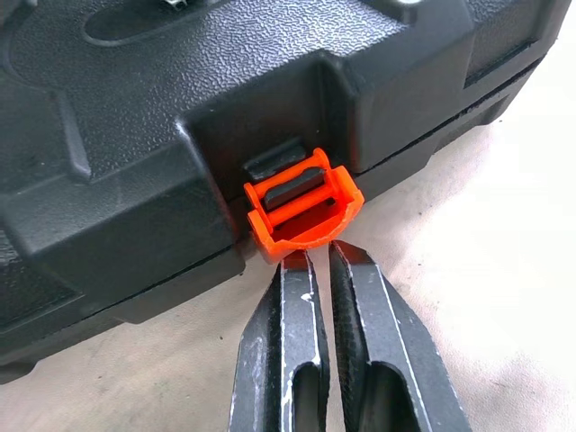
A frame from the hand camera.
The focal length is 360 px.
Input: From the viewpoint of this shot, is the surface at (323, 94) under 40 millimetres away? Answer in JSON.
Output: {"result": false}
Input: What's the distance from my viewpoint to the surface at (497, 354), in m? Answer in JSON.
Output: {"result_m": 0.11}
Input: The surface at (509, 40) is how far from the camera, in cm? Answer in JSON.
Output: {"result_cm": 10}
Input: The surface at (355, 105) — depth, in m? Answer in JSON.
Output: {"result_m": 0.08}
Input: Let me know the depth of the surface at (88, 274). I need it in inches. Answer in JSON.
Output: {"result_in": 3}
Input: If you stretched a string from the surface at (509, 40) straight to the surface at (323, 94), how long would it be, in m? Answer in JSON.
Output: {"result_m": 0.06}
